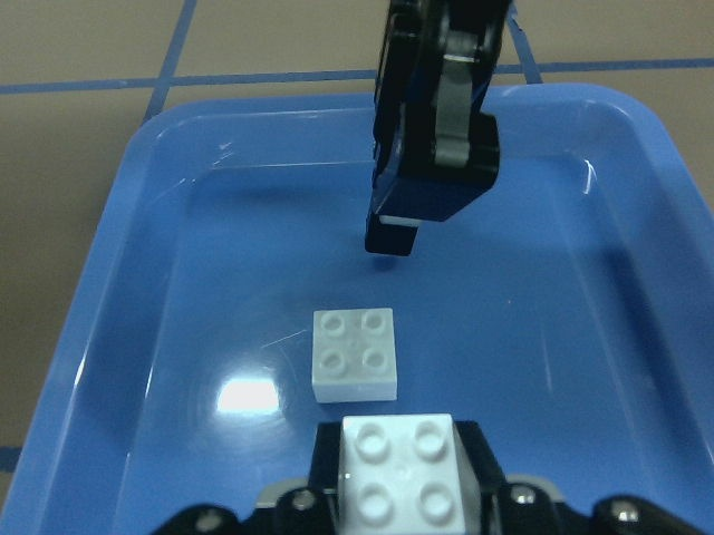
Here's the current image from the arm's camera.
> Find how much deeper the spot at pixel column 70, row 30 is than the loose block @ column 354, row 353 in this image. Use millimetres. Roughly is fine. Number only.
186
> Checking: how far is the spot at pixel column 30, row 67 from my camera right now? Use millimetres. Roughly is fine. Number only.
358
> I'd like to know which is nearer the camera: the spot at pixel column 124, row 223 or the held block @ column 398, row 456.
held block @ column 398, row 456
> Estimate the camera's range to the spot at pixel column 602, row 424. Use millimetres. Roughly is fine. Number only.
199
